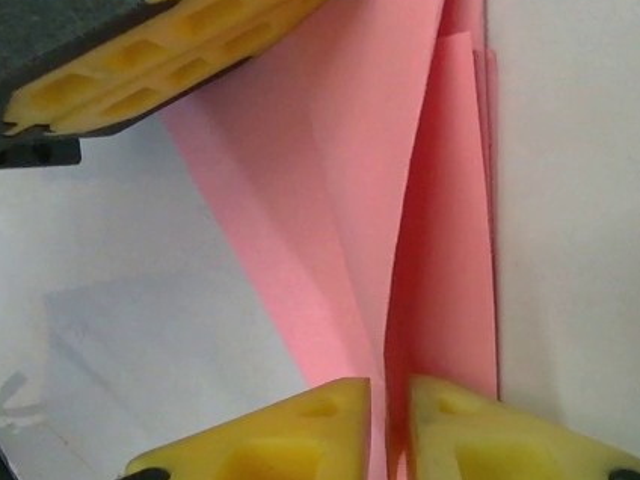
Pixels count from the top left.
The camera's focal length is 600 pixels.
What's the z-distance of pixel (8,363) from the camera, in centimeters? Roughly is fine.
31cm.
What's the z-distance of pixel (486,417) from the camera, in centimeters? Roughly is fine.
8cm.
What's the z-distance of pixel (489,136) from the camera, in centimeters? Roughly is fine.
8cm.
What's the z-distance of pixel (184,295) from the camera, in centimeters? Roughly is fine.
16cm.
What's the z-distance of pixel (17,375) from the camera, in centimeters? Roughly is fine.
30cm.
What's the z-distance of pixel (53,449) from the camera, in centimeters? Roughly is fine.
27cm.
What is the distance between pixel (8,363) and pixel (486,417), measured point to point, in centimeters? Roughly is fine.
29cm.
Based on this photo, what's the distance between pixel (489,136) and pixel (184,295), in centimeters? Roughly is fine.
10cm.
